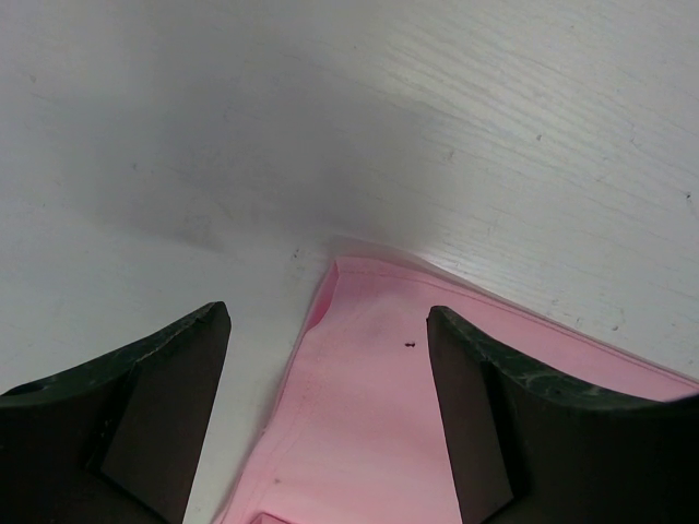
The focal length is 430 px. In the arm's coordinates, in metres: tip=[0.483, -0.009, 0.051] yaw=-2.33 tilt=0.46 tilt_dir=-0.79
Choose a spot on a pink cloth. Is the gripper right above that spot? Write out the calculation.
Pink cloth: pixel (351, 452)
Spot straight below the gripper: (327, 276)
Error right in the picture ≈ 0.010 m
Error up in the picture ≈ -0.105 m
Picture right, in the arm's axes = (cos(yaw), sin(yaw)) = (cos(-2.33), sin(-2.33)) = (-0.688, -0.725)
Picture up, in the arm's axes = (-sin(yaw), cos(yaw)) = (0.725, -0.688)
Move = error right × picture right + error up × picture up = 0.010 × (-0.688, -0.725) + (-0.105) × (0.725, -0.688) = (-0.083, 0.065) m
Target = tip + move = (0.483, -0.009) + (-0.083, 0.065) = (0.400, 0.056) m
Distance to move = √((-0.083)² + 0.065²) = 0.105 m
Lined up (within 0.02 m)? 0.105 ≥ 0.02, so no
